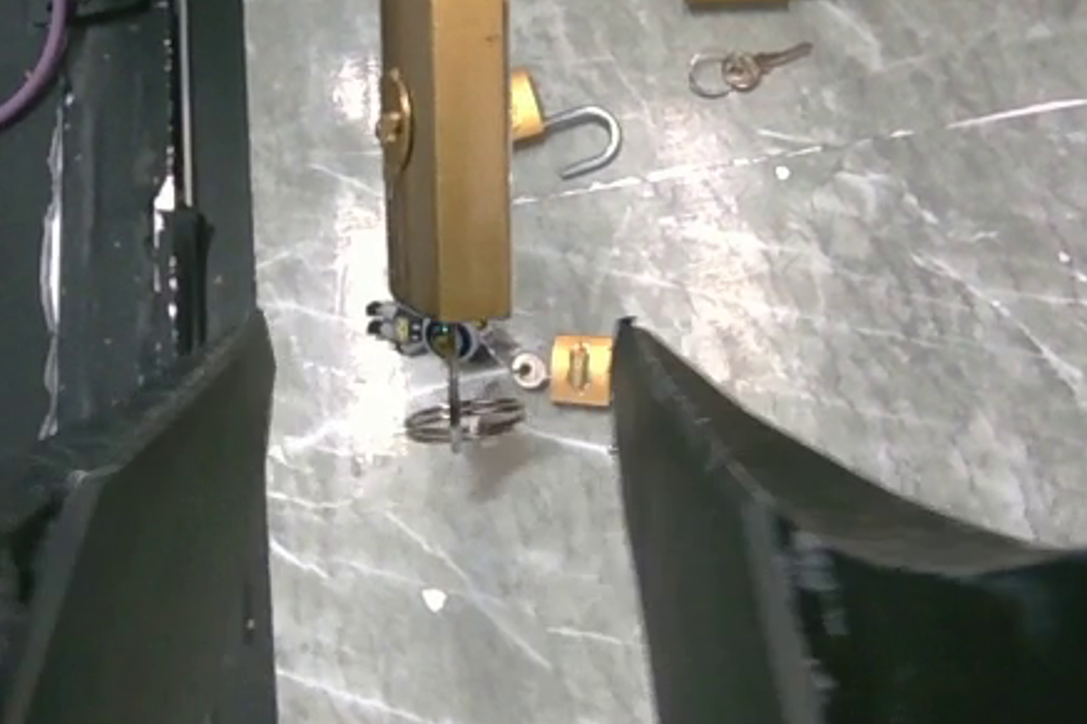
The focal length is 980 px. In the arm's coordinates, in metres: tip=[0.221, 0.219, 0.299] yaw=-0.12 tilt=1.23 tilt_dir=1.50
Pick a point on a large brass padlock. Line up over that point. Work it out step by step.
Large brass padlock: at (446, 125)
Spot straight below the gripper: (436, 352)
Offset right in the picture ≈ 0.010 m
Offset up in the picture ≈ 0.016 m
Picture right, in the arm's axes = (cos(yaw), sin(yaw)) = (cos(-0.12), sin(-0.12)) = (0.993, -0.120)
Picture up, in the arm's axes = (-sin(yaw), cos(yaw)) = (0.120, 0.993)
Move = offset right × picture right + offset up × picture up = 0.010 × (0.993, -0.120) + 0.016 × (0.120, 0.993) = (0.012, 0.015) m
New position = tip + move = (0.221, 0.219) + (0.012, 0.015) = (0.233, 0.234) m
Distance to move = √(0.012² + 0.015²) = 0.019 m
Lined up already (within 0.02 m)? 0.019 < 0.02, so yes
